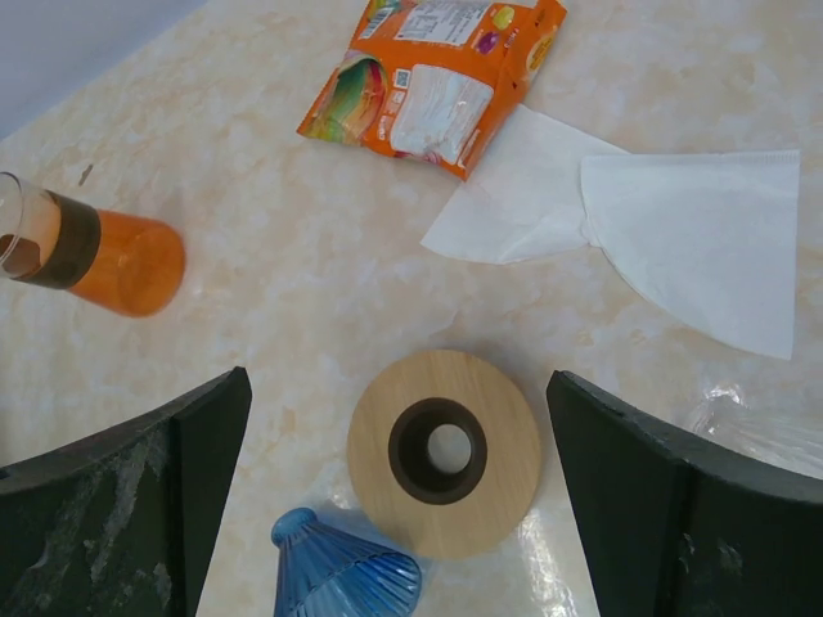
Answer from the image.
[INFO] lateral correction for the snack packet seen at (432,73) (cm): 1.9 right
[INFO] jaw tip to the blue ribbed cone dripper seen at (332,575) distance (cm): 18.9
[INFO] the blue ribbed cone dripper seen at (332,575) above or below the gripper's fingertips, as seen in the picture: below
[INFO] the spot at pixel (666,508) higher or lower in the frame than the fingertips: lower
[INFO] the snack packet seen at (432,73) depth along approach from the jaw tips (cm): 25.7
